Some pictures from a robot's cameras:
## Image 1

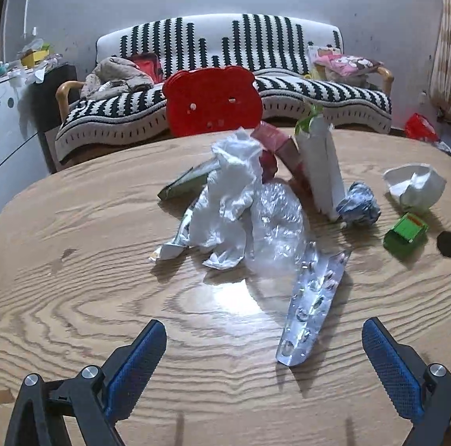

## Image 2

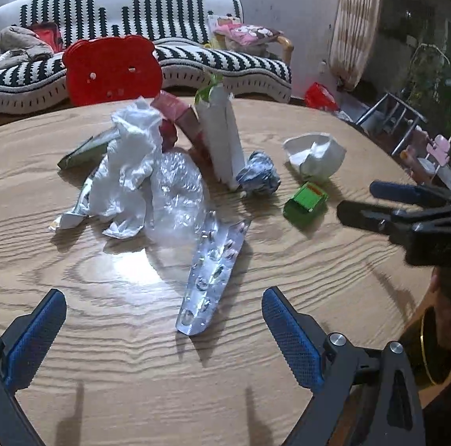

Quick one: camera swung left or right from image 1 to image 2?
right
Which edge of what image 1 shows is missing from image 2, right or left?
left
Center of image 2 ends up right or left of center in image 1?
right
